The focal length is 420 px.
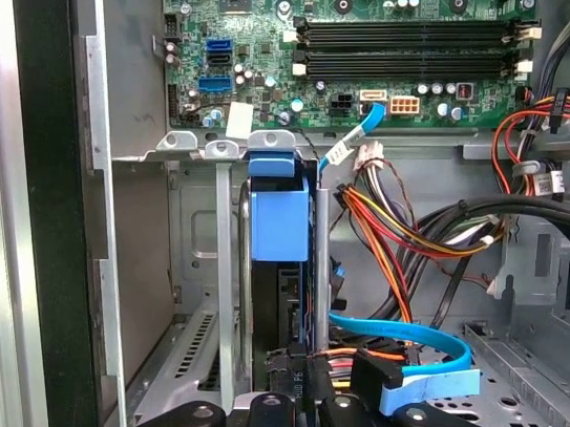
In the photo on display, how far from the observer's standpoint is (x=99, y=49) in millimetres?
137

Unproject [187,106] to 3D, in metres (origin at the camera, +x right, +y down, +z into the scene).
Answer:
(-0.066, -0.072, 0.277)

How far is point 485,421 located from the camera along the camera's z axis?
21.0cm

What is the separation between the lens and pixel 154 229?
274 mm

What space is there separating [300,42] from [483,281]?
0.217m

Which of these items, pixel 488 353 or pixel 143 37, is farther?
pixel 488 353

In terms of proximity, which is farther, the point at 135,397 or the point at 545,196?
the point at 545,196

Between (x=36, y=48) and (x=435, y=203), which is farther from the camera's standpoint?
(x=435, y=203)

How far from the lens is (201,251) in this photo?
313 mm

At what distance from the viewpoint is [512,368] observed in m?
0.244

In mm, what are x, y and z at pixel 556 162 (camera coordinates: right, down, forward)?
(162, -31, 254)

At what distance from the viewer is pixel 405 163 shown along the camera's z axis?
30.0 cm

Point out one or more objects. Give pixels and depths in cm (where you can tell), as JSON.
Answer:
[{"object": "light blue data cable", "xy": [405, 329]}, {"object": "disk", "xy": [277, 274], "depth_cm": 16.1}, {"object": "motherboard", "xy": [351, 52], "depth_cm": 27.8}]

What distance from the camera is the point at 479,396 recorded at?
234 millimetres

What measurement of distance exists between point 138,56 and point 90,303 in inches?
6.09

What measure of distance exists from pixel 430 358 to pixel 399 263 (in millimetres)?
69

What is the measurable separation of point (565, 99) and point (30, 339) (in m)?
0.419

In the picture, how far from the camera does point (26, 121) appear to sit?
133 millimetres
